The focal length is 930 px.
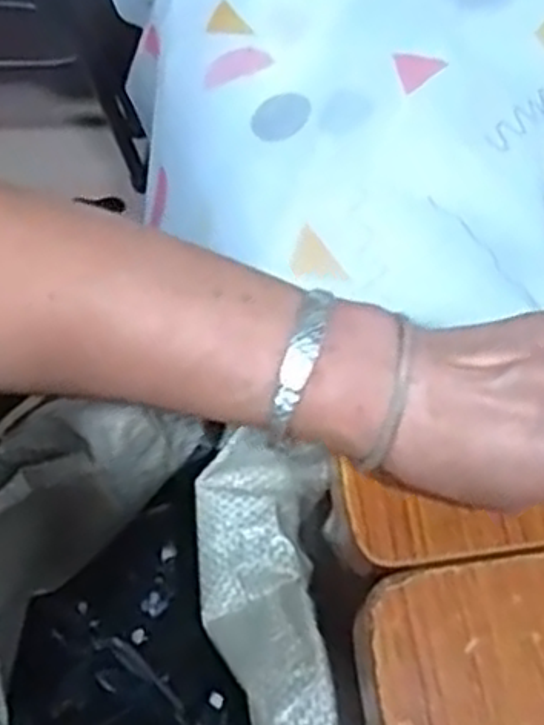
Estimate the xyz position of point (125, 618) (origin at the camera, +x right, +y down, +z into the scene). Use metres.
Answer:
(-0.092, 0.161, 0.621)

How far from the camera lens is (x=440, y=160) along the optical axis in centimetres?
42.9

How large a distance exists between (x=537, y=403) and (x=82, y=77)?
0.944 metres

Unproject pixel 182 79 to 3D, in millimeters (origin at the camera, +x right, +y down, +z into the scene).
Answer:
(-49, -156, 502)

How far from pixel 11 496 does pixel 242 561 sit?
0.119m

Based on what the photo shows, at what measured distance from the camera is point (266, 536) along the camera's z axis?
490mm

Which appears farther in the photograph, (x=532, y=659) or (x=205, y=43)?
(x=205, y=43)

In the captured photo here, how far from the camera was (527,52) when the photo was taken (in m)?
0.467

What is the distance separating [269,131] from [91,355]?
0.626 ft

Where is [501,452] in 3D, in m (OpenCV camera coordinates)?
(0.083, 0.032, 0.334)

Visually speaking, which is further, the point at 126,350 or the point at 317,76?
the point at 317,76

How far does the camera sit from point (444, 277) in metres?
0.427

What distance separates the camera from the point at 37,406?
1.503 ft

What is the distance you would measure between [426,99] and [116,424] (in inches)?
8.56

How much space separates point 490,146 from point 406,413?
0.169m

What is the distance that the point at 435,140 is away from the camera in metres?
0.431

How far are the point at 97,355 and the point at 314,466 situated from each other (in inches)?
9.01

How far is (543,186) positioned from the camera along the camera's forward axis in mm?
445

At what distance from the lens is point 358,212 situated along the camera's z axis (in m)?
0.426

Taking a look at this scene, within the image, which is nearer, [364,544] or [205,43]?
[364,544]

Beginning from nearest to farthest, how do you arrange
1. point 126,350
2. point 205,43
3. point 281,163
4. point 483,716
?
point 126,350
point 483,716
point 281,163
point 205,43

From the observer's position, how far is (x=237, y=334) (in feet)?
1.103

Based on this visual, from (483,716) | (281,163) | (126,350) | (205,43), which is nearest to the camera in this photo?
(126,350)
